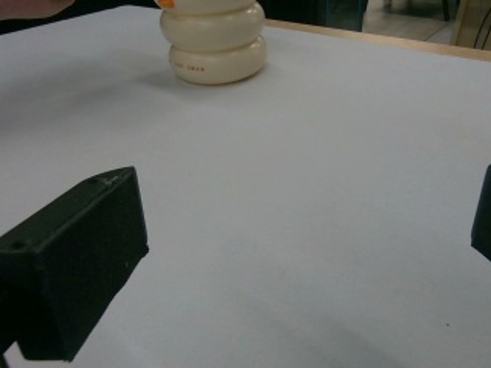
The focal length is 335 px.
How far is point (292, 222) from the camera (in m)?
0.187
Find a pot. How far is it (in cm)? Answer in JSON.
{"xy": [213, 38], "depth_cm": 30.1}
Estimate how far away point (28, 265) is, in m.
0.054
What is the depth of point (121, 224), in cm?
7.9
